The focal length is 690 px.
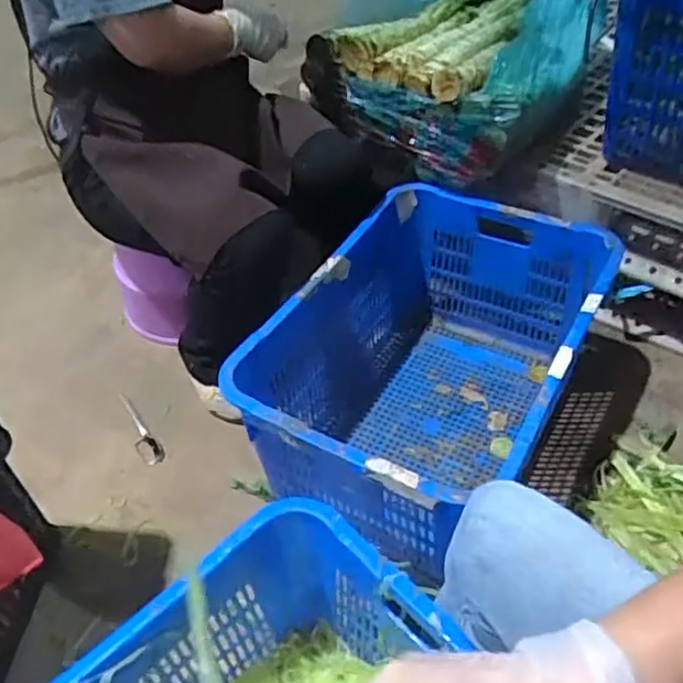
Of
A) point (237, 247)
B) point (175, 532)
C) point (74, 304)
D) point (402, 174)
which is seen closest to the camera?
point (237, 247)

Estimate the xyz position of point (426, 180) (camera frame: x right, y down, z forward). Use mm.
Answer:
(150, -284, 1217)

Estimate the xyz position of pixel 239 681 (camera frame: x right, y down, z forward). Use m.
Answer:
(-0.130, 0.435, 0.883)

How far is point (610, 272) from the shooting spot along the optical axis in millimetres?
1128

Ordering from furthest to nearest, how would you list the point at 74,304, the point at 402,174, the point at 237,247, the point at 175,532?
the point at 74,304
the point at 402,174
the point at 175,532
the point at 237,247

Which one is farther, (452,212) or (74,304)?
(74,304)

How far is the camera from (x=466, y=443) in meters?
1.19

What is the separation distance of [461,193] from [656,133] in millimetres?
330

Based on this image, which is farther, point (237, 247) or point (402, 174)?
point (402, 174)

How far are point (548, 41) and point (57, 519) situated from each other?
1.22m

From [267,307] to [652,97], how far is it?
0.71 meters

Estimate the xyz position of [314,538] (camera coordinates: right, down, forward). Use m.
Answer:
(-0.033, 0.238, 0.835)

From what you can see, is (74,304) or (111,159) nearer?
(111,159)

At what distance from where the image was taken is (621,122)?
116.9cm

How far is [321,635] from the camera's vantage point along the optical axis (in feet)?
3.11

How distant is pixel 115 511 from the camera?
113.4cm

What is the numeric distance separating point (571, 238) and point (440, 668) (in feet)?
3.14

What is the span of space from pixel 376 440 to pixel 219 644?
1.505 ft

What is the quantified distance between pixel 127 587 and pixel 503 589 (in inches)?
28.18

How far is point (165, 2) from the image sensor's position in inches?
38.45

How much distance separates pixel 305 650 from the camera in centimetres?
92.2

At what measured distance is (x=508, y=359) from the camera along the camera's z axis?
1312mm

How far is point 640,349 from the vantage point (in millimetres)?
1308
